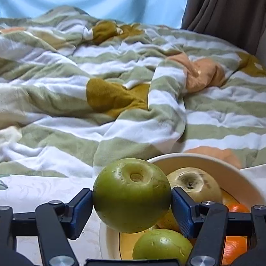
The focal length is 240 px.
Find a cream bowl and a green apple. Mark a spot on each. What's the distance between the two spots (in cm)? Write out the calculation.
Cream bowl: at (244, 175), depth ≈ 25.3 cm
Green apple: at (132, 194), depth ≈ 12.5 cm
Offset across the image ≈ 13.0 cm
Depth offset = 25.3 - 12.5 = 12.8 cm
Total distance = √(offset across the image² + depth offset²) = √(13.0² + 12.8²) = 18.2 cm
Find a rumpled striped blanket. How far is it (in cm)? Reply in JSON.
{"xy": [68, 91], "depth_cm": 57.4}
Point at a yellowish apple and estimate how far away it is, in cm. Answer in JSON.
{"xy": [194, 180], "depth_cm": 21.1}
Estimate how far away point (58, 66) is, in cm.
64.8
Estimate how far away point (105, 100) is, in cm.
58.3
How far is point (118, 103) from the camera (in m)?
0.585
